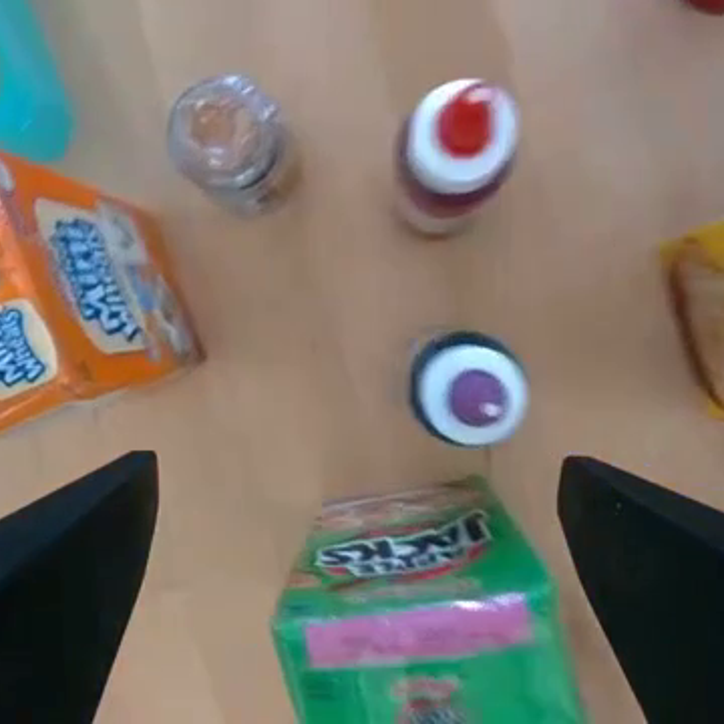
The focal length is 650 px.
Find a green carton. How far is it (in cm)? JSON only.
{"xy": [417, 632], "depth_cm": 15.6}
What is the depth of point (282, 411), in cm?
28.2
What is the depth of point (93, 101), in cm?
28.3
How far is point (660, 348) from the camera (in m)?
0.259
